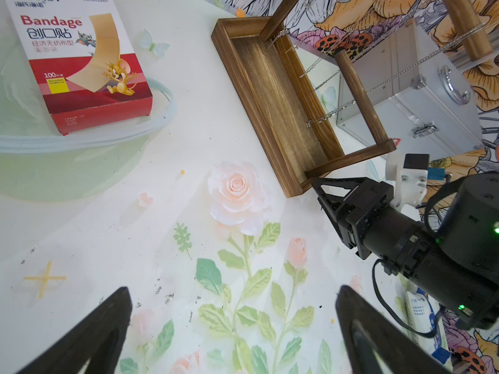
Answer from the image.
[request] How big a vertical shift, in the gripper frame, aims the gripper at the bandage box at (83, 64)? Round it.
[reply] Jog 9 centimetres up.
[request] What is the remaining forward travel for the fingers to reach the bandage box at (83, 64)? Round it.
[reply] 20 centimetres from the fingertips.
[request] lateral offset of the bandage box at (83, 64) from the end effector's fingertips. Round it.
[reply] 17 centimetres left or so.
